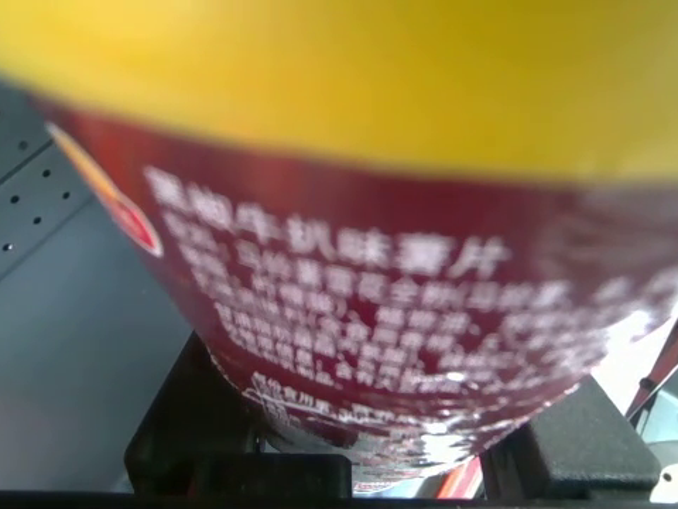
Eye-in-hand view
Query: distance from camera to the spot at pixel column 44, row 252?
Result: 29.9 centimeters, roughly.
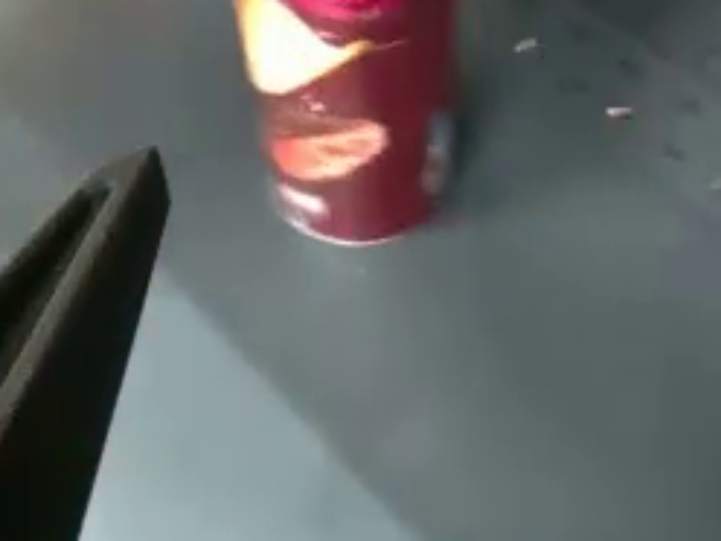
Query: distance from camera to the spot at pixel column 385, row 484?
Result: 29.5 centimeters, roughly.
